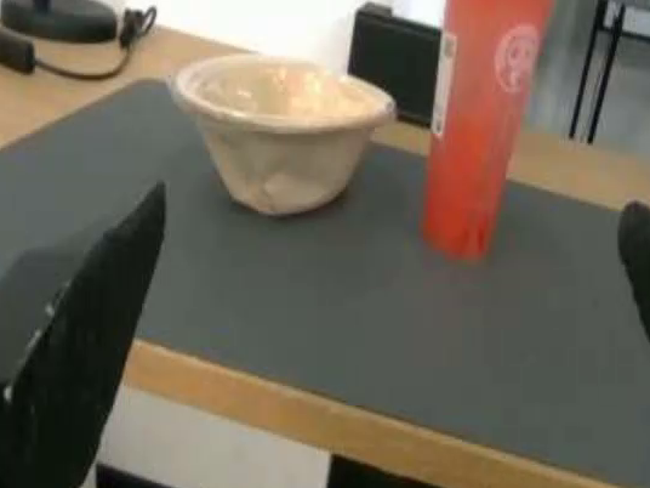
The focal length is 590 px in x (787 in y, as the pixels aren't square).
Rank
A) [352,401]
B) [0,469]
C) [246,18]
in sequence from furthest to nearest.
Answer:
[246,18]
[352,401]
[0,469]

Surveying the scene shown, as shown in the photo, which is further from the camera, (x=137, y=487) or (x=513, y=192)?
(x=137, y=487)

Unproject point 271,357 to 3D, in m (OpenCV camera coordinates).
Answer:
(-0.028, 0.044, 0.308)

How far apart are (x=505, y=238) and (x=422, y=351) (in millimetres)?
194

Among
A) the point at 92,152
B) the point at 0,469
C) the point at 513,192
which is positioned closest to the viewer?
the point at 0,469

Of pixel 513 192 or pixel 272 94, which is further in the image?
pixel 513 192

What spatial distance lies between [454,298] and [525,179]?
30.2 centimetres

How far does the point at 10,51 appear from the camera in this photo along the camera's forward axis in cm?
60.5

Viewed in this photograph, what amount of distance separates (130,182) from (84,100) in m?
0.173

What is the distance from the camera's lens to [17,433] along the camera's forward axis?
8.0 cm

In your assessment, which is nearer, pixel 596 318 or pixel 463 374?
pixel 463 374

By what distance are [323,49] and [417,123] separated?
0.787 ft

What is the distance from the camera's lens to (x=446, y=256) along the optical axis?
0.443 m

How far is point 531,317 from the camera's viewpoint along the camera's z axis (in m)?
0.392

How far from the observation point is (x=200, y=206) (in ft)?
1.426

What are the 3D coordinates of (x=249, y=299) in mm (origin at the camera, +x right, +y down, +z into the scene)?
(-45, 24, 349)

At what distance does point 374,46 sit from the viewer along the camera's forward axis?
28.79 inches

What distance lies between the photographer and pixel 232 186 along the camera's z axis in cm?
43.1

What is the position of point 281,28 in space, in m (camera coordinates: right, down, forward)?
(-0.068, -0.254, 0.916)

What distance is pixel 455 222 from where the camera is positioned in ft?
1.435

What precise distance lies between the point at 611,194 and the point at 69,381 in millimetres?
679

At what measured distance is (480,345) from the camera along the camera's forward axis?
1.158ft

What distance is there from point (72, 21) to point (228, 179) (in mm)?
438
